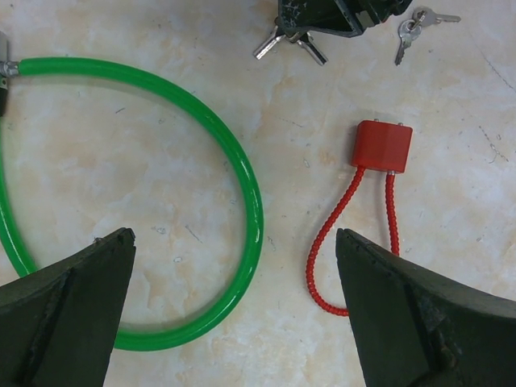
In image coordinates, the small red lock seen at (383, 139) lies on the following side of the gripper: right.
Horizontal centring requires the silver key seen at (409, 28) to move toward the left.
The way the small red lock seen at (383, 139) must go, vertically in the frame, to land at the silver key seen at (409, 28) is up.
